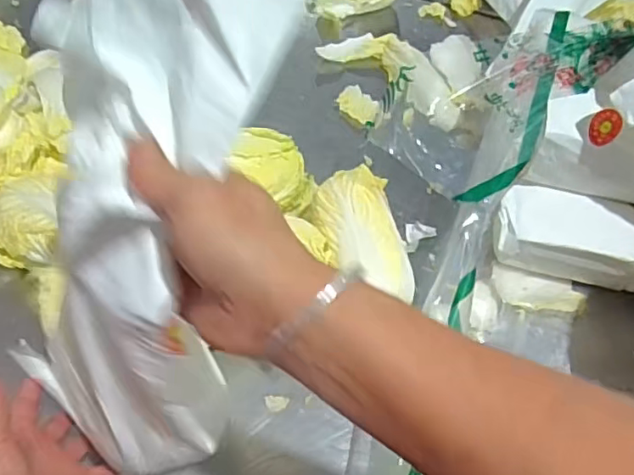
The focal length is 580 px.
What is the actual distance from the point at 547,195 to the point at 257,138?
324mm

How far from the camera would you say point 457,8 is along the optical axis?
36.39 inches

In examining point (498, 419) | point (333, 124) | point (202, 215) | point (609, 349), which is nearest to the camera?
point (498, 419)

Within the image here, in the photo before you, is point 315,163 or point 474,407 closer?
point 474,407

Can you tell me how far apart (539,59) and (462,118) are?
0.630 feet

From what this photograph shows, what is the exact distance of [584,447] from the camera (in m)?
0.193

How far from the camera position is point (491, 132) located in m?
0.586

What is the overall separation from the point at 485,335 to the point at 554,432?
42.1 cm

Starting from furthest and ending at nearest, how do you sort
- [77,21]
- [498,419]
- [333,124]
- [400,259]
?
[333,124]
[400,259]
[77,21]
[498,419]

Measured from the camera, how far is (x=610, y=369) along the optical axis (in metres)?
0.657

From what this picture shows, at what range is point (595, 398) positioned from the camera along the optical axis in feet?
0.662

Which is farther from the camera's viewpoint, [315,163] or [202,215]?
[315,163]

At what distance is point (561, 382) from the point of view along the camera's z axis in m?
0.205

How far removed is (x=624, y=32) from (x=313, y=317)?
1.849 feet

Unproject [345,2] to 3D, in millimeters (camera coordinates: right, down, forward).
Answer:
(45, -374, 919)

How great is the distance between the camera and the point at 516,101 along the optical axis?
57.1 cm

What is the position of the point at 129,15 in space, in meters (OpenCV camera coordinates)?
(-0.086, -0.102, 0.272)

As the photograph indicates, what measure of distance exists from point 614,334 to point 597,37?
0.332m

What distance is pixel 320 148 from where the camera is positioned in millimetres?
752

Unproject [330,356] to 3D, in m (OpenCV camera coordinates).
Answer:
(0.005, 0.046, 0.220)

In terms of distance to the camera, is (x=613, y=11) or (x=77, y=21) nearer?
(x=77, y=21)

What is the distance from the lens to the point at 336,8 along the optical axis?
0.916 m

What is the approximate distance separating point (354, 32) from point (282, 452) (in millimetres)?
626
